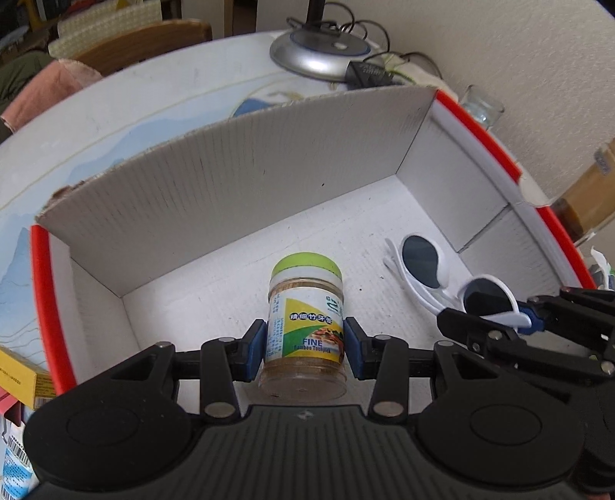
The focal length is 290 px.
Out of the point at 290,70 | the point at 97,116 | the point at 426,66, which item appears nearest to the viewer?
the point at 97,116

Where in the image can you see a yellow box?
(23, 378)

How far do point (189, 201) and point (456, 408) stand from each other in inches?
6.27

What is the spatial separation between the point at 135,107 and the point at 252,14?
2.934m

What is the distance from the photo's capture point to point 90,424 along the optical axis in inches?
1.72

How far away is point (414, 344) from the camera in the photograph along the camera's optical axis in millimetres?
202

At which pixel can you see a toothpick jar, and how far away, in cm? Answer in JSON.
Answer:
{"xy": [305, 319], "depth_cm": 13.4}

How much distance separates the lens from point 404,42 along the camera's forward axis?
44.7cm

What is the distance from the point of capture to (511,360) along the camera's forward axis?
0.091 metres

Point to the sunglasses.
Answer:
(441, 273)

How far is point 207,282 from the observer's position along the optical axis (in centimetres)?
20.3

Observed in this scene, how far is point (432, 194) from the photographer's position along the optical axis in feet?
0.791

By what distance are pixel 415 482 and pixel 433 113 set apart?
9.42 inches

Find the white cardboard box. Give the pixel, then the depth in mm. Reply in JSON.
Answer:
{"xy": [230, 184], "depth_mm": 165}

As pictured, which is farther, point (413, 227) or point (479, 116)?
point (479, 116)

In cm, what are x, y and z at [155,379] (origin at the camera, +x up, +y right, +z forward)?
(-3.5, -4.3, 7.0)

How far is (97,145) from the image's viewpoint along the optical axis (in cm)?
25.2

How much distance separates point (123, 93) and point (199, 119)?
0.157 meters

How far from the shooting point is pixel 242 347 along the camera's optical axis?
0.108 m

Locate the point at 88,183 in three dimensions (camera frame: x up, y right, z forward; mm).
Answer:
(34, -100, 102)

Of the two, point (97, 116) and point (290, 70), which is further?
point (290, 70)
